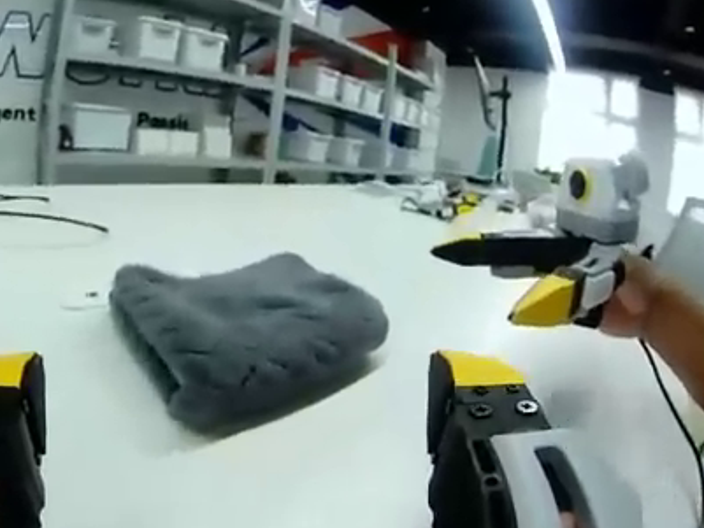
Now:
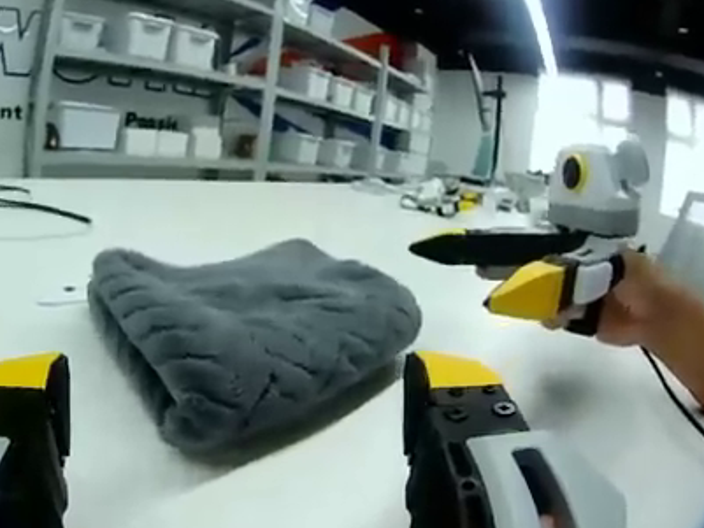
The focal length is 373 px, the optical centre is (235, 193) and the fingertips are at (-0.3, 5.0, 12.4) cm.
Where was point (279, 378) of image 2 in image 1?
[257, 370]
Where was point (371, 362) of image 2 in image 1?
[336, 359]
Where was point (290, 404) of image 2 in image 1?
[268, 390]
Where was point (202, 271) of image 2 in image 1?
[205, 282]
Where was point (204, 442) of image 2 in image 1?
[200, 417]
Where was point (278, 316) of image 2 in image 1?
[260, 322]
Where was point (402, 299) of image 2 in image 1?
[368, 308]
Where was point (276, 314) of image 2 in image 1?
[259, 320]
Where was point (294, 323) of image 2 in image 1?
[272, 328]
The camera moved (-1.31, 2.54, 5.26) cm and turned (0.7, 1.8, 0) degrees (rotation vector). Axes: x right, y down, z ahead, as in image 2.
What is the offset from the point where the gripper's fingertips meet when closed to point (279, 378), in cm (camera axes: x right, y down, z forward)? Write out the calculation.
In image 1: (257, 370)
Lens distortion: noticeable, but triangulation still works here
With the camera's turn undone = (257, 370) rotated by (-0.7, -1.8, 0) degrees = (245, 375)
Parallax in x = 245 - 279 = -34 px
Pixels from centre = 245 - 235 = 10 px
Depth = (focal length × move right - pixels from centre × move ahead) / parallax = (373 × (-1.31) - 10 × 5.26) / (-34) = (-488.63 - 52.6) / (-34) = -541.23 / (-34) = 15.9 cm
Right of the camera ≈ 2.1 cm
Down from the camera ≈ 8.7 cm
Offset = (right, down, depth) - fingertips = (2.1, 8.7, 15.9) - (-0.3, 5.0, 12.4) = (2.4, 3.7, 3.5) cm
Between the fingers? no
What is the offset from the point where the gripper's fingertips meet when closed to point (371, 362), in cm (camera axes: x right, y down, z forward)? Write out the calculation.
In image 1: (336, 359)
Lens distortion: too large to triangulate
Estimated depth ≈ 18.7 cm
Right of the camera ≈ 7.8 cm
Down from the camera ≈ 9.6 cm
Offset = (right, down, depth) - fingertips = (7.8, 9.6, 18.7) - (-0.3, 5.0, 12.4) = (8.1, 4.6, 6.3) cm
Between the fingers? no
